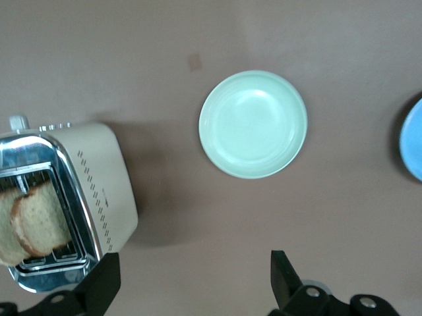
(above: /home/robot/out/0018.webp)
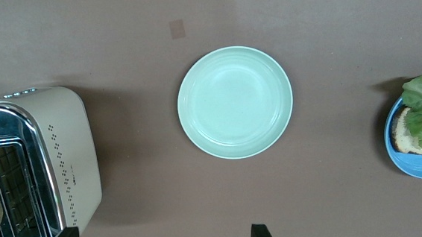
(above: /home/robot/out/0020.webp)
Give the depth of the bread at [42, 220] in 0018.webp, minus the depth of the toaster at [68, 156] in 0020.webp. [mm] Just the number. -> -61
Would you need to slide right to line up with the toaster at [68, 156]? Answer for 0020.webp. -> No
